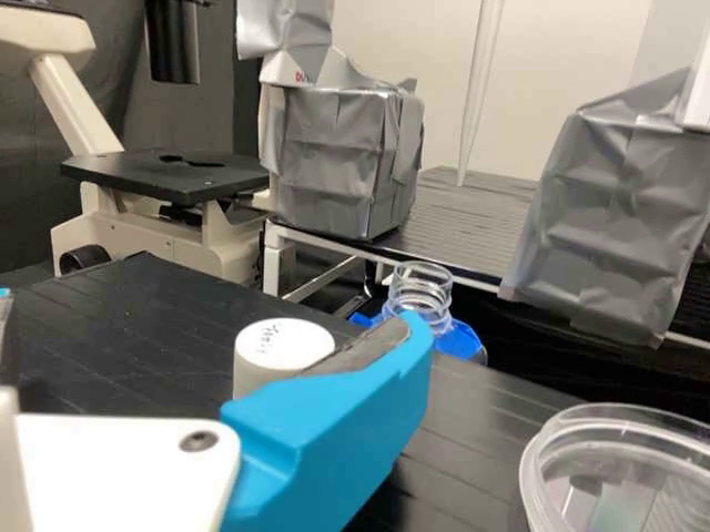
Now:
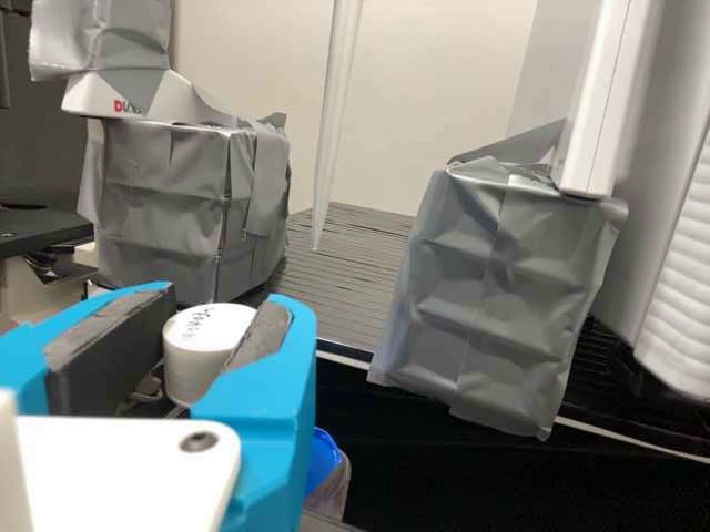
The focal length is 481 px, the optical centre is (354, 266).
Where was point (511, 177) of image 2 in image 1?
[639, 117]
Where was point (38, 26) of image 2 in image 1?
[242, 14]
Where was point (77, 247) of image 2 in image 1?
[255, 194]
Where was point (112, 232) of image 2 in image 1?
[289, 179]
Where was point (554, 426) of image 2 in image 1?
[665, 338]
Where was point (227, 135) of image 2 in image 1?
[384, 96]
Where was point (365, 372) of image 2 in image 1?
[495, 294]
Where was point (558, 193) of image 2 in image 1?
[681, 129]
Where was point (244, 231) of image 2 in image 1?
[391, 177]
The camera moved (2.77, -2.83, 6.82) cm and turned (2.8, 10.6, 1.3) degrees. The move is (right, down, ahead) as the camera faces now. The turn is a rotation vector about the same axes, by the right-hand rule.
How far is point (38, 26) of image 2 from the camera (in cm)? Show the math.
In image 1: (242, 14)
Lens distortion: small
Corrected for the turn = (242, 14) rotated by (-2.8, -10.6, -1.3) degrees = (141, 32)
Parallax in x = 141 - 38 = 103 px
Pixels from centre = 141 - 354 = -213 px
Depth = (focal length × move right - pixels from centre × move ahead) / parallax = (481 × 2.77 - (-213) × 6.82) / 103 = (1332.37 - (-1452.66)) / 103 = 2785.03 / 103 = 27.0 cm
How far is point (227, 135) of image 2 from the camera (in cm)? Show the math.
In image 1: (384, 96)
Lens distortion: small
Corrected for the turn = (384, 96) rotated by (-2.8, -10.6, -1.3) degrees = (291, 121)
Parallax in x = 291 - 227 = 64 px
Pixels from centre = 291 - 354 = -63 px
Depth = (focal length × move right - pixels from centre × move ahead) / parallax = (481 × 2.77 - (-63) × 6.82) / 64 = (1332.37 - (-429.66)) / 64 = 1762.03 / 64 = 27.5 cm
